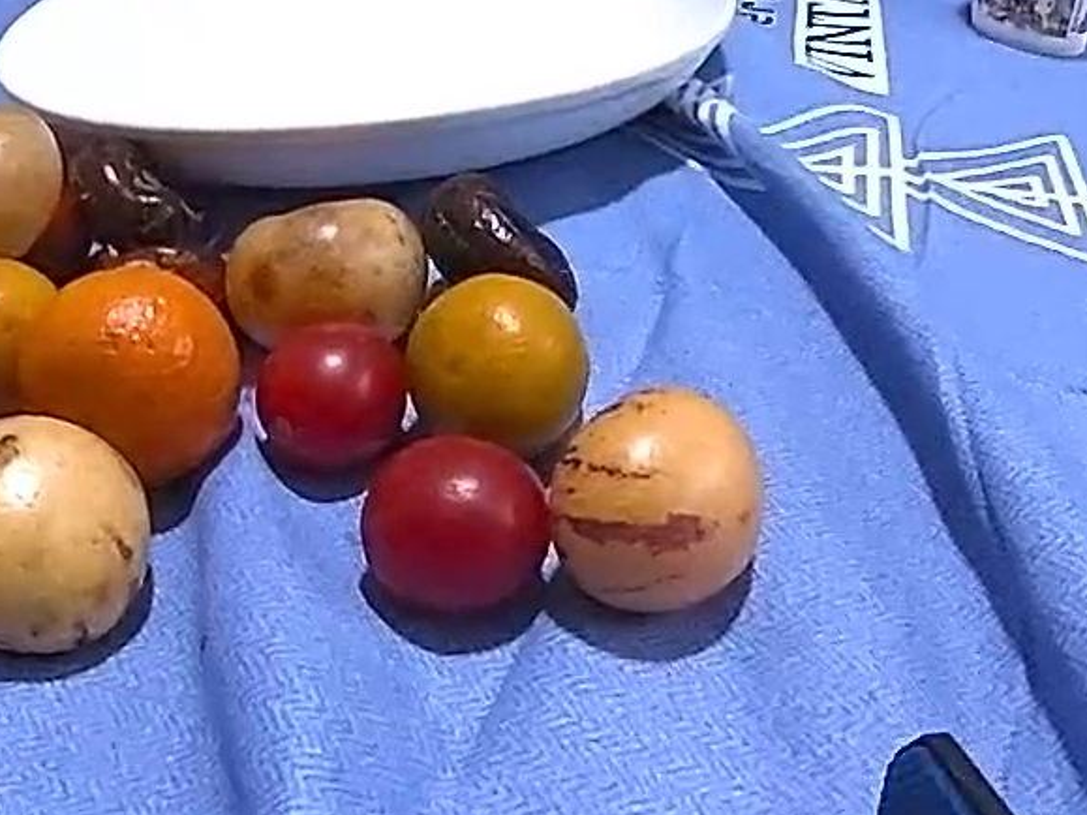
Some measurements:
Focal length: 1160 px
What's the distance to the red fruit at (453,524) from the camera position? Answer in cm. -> About 19.4 centimeters from the camera.
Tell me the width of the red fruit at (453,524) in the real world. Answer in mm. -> About 33 millimeters.
